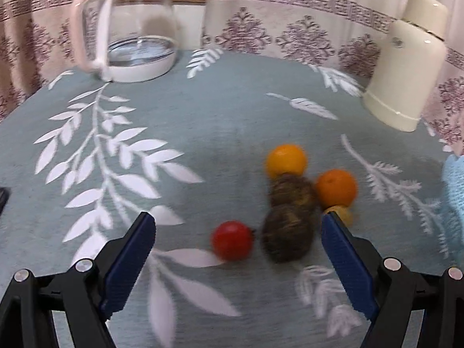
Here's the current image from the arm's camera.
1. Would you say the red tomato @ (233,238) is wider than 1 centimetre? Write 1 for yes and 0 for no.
1
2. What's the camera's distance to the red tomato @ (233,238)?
It's roughly 16 centimetres from the lens.
